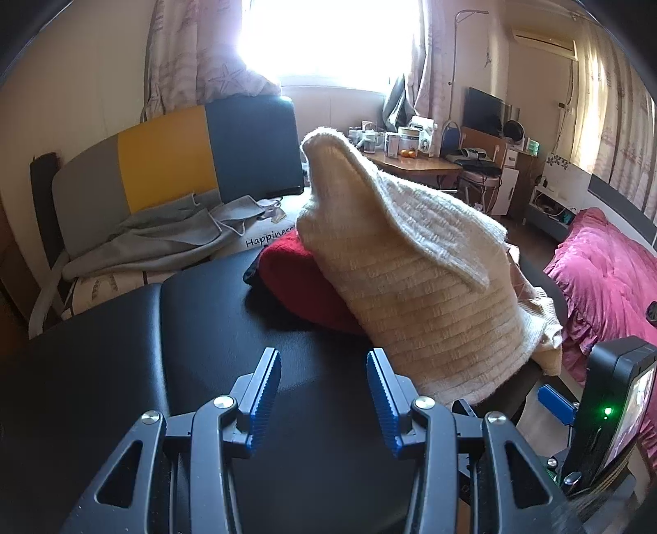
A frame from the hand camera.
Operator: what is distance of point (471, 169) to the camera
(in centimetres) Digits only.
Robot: 128.3
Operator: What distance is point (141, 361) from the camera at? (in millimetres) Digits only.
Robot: 329
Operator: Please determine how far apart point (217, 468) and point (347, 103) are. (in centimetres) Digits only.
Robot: 156.5
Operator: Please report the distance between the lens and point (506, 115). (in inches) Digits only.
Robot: 61.0
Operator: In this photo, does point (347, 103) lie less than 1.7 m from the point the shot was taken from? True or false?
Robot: true
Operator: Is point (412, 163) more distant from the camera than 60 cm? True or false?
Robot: true
